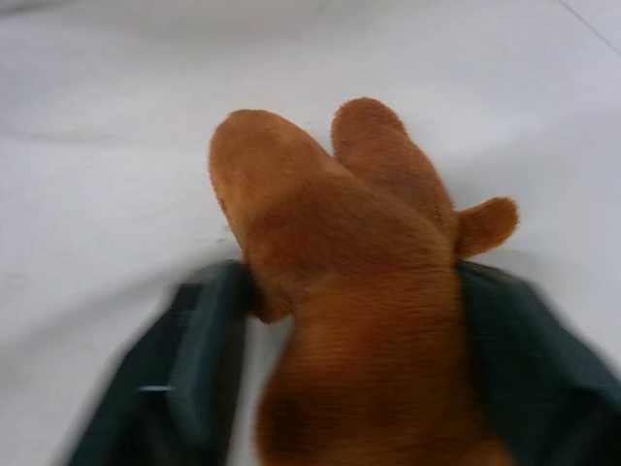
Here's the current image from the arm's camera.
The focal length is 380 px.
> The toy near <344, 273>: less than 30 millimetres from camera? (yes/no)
no
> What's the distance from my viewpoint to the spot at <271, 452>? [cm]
7.2
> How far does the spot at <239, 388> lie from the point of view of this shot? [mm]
85
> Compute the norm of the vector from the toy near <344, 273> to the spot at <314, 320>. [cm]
1.1
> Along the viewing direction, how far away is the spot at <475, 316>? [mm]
78
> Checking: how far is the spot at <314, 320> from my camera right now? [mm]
78
